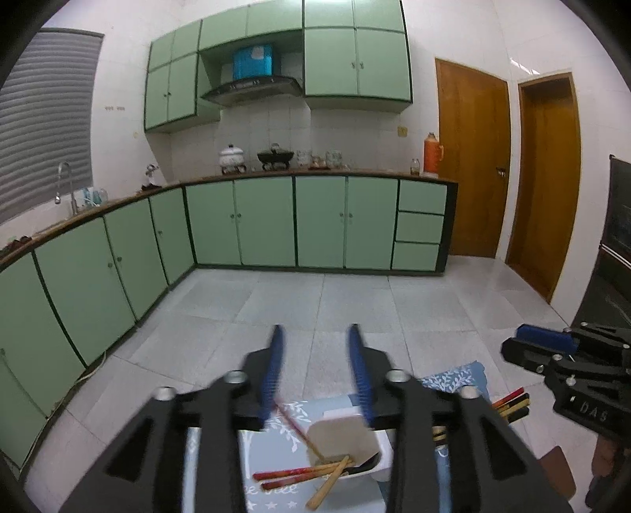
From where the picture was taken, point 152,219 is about 138 cm away.
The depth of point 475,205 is 201 cm.
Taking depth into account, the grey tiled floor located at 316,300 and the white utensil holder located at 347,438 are 136 cm apart.
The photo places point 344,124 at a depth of 186 cm.
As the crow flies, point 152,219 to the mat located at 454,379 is 181 cm.
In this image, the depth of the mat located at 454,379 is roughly 38 cm.
